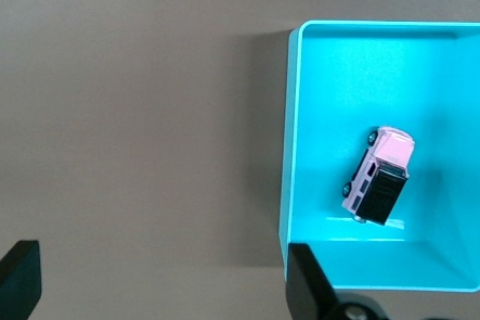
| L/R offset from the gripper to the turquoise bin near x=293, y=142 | Right: 12.1 cm. |
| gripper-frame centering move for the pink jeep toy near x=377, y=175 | Right: 23.2 cm, then down: 6.9 cm. |
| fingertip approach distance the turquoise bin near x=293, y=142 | 29.4 cm. |
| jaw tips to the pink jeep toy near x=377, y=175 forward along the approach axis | 32.7 cm. |
